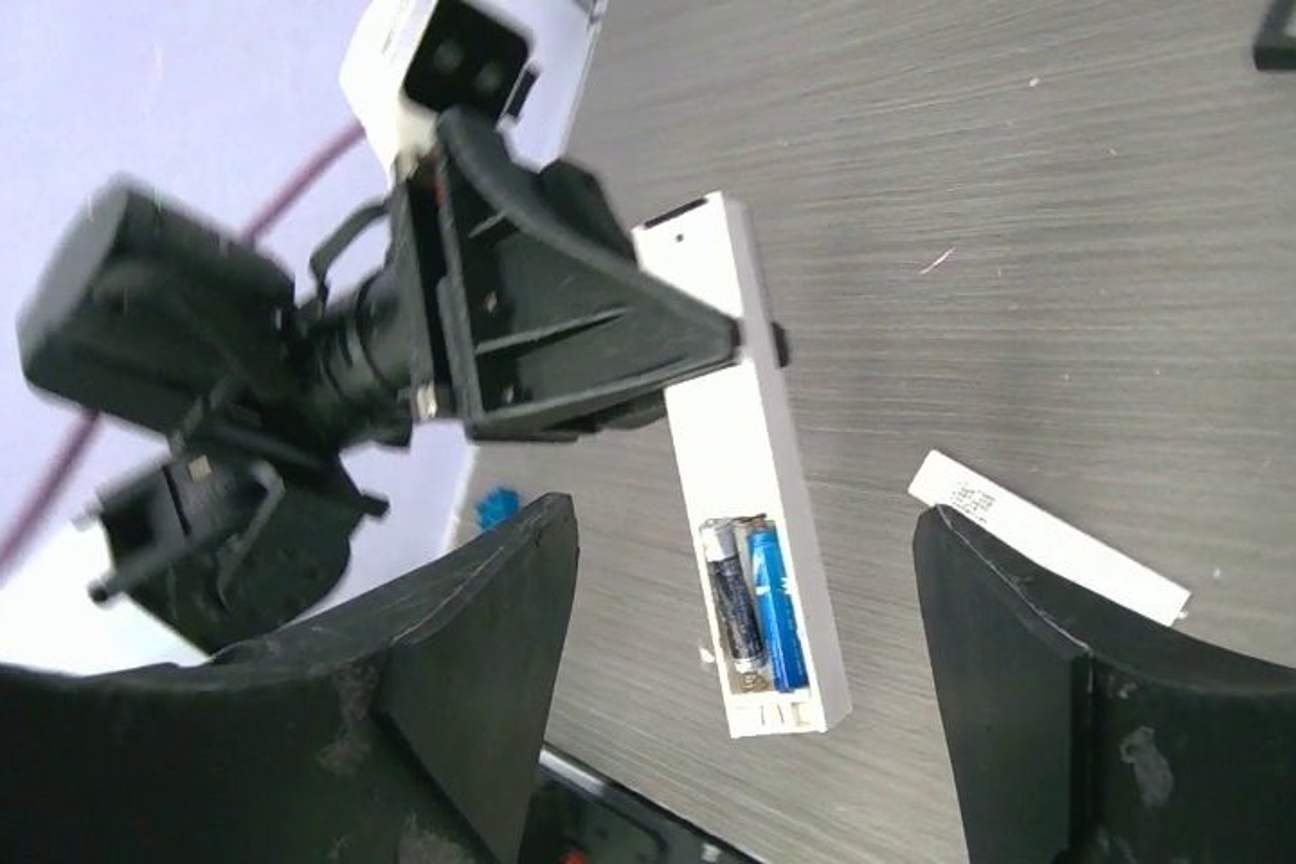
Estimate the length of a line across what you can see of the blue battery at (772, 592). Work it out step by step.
Real span ≈ 4.6 cm
Edge pixels: (758, 518), (792, 689)
Span in pixels = sqrt((792 - 758)^2 + (689 - 518)^2) = 174 px
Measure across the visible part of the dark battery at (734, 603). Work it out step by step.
Real span ≈ 4.2 cm
Edge pixels: (714, 521), (752, 672)
Span in pixels = sqrt((752 - 714)^2 + (672 - 521)^2) = 156 px
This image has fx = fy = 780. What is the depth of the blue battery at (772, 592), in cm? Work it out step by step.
Distance = focal length * real span / span in pixels = 780 * 4.6 / 174 = 20.6 cm
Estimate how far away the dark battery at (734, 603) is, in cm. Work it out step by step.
Distance = focal length * real span / span in pixels = 780 * 4.2 / 156 = 21.0 cm
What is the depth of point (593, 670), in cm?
56.9
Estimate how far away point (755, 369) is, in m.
0.214
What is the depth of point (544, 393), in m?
0.233
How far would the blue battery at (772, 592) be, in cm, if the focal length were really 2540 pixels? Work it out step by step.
Distance = focal length * real span / span in pixels = 2540 * 4.6 / 174 = 67.1 cm
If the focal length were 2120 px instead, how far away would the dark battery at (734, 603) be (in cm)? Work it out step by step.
Distance = focal length * real span / span in pixels = 2120 * 4.2 / 156 = 57.1 cm
